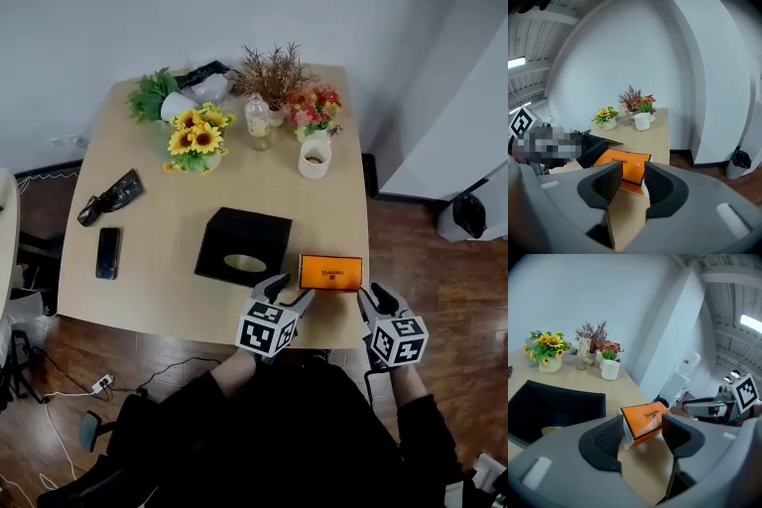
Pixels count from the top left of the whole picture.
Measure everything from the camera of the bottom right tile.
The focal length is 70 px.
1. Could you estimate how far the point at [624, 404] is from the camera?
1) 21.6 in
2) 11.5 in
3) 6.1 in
2
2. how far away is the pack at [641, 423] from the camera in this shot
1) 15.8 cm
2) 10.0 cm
1
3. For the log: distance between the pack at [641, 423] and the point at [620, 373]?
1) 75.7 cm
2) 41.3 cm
2
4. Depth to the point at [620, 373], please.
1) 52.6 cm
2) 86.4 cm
1
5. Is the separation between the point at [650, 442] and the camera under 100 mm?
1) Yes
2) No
2
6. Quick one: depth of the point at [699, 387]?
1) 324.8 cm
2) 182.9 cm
1
